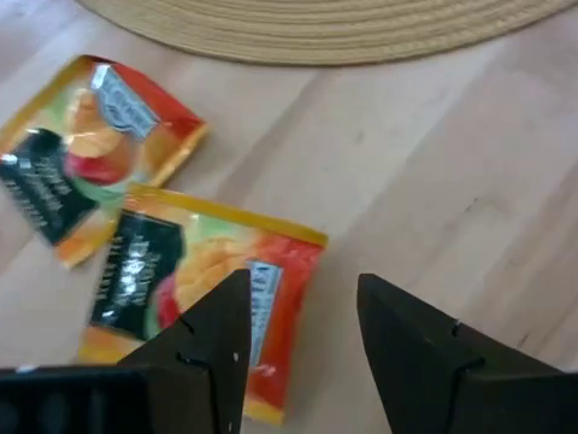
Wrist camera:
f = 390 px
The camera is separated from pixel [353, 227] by 5.4in.
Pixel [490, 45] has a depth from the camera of 5.6in.
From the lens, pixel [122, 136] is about 5.9in away.
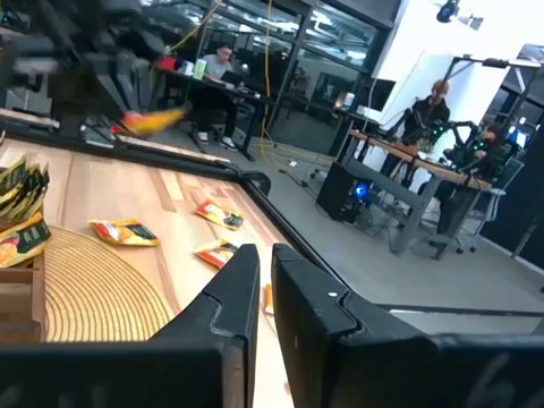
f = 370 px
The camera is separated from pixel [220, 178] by 32.0in.
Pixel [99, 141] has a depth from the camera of 27.7in.
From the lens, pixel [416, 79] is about 150.9in away.
